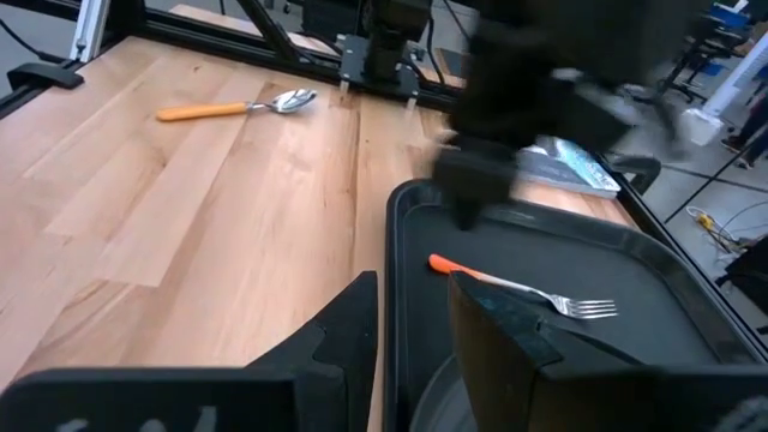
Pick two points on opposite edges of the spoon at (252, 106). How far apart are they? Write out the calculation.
Physical size ≈ 18.7 cm
Endpoints: (160, 120), (313, 98)
Size in pixels = sqrt((313 - 160)^2 + (120 - 98)^2) = 155 px
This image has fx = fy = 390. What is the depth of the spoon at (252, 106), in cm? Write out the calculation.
Distance from the camera = focal length * physical size / size in pixels = 390 * 18.7 / 155 = 47.1 cm
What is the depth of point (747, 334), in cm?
37.2
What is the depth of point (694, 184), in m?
2.95
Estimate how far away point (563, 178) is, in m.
0.55
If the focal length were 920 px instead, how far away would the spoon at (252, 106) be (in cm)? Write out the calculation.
Distance from the camera = focal length * physical size / size in pixels = 920 * 18.7 / 155 = 111.0 cm
